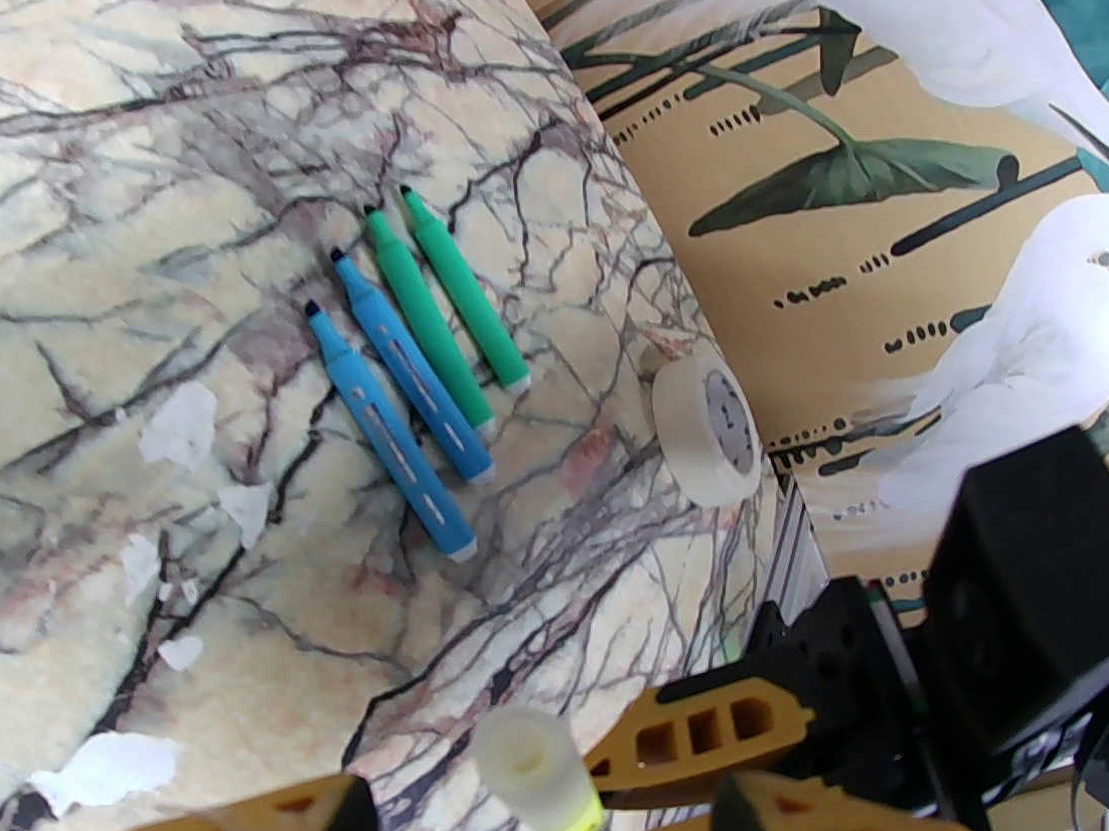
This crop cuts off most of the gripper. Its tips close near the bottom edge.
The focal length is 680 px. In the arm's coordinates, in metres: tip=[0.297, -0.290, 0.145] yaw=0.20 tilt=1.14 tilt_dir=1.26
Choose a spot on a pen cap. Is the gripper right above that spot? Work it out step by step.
Pen cap: at (563, 808)
Going straight down, the gripper lands at: (191, 753)
Offset right in the picture ≈ 0.017 m
Offset up in the picture ≈ -0.005 m
Picture right, in the arm's axes = (cos(yaw), sin(yaw)) = (cos(0.20), sin(0.20)) = (0.980, 0.199)
Picture up, in the arm's axes = (-sin(yaw), cos(yaw)) = (-0.199, 0.980)
Move = offset right × picture right + offset up × picture up = 0.017 × (0.980, 0.199) + (-0.005) × (-0.199, 0.980) = (0.018, -0.002) m
Target = tip + move = (0.297, -0.290) + (0.018, -0.002) = (0.315, -0.292) m
Distance to move = √(0.018² + (-0.002)²) = 0.018 m
Lined up (within 0.02 m)? 0.018 < 0.02, so yes
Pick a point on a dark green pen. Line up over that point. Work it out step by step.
Dark green pen: at (398, 264)
Going straight down, the gripper lands at: (191, 753)
Offset right in the picture ≈ 0.053 m
Offset up in the picture ≈ 0.215 m
Picture right, in the arm's axes = (cos(yaw), sin(yaw)) = (cos(0.20), sin(0.20)) = (0.980, 0.199)
Picture up, in the arm's axes = (-sin(yaw), cos(yaw)) = (-0.199, 0.980)
Move = offset right × picture right + offset up × picture up = 0.053 × (0.980, 0.199) + 0.215 × (-0.199, 0.980) = (0.009, 0.221) m
Target = tip + move = (0.297, -0.290) + (0.009, 0.221) = (0.306, -0.069) m
Distance to move = √(0.009² + 0.221²) = 0.221 m
Lined up before the move (within 0.02 m)? 0.221 ≥ 0.02, so no
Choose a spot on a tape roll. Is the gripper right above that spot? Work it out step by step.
Tape roll: at (710, 443)
Going straight down, the gripper lands at: (191, 753)
Offset right in the picture ≈ 0.311 m
Offset up in the picture ≈ 0.216 m
Picture right, in the arm's axes = (cos(yaw), sin(yaw)) = (cos(0.20), sin(0.20)) = (0.980, 0.199)
Picture up, in the arm's axes = (-sin(yaw), cos(yaw)) = (-0.199, 0.980)
Move = offset right × picture right + offset up × picture up = 0.311 × (0.980, 0.199) + 0.216 × (-0.199, 0.980) = (0.262, 0.274) m
Target = tip + move = (0.297, -0.290) + (0.262, 0.274) = (0.559, -0.016) m
Distance to move = √(0.262² + 0.274²) = 0.379 m
Lined up (within 0.02 m)? 0.379 ≥ 0.02, so no
